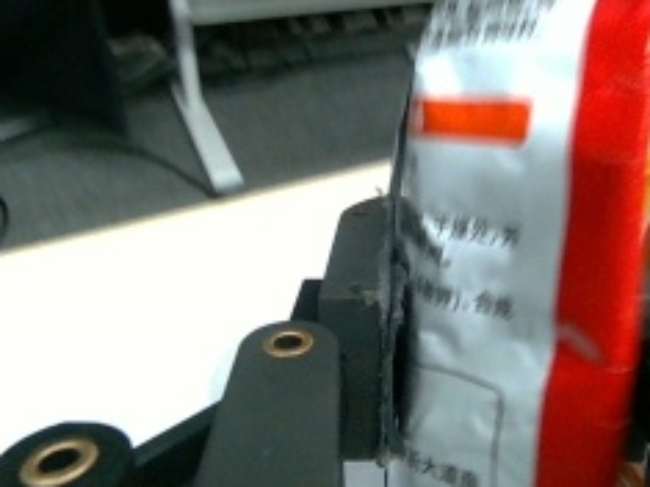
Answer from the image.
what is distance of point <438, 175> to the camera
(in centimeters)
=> 7.3 centimeters
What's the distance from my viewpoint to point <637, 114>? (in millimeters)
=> 59 millimeters
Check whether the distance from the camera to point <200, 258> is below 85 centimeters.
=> yes
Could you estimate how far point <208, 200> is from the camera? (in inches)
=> 54.9 inches
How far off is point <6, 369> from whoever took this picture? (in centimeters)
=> 27.9 centimeters
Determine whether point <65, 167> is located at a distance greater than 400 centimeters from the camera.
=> no
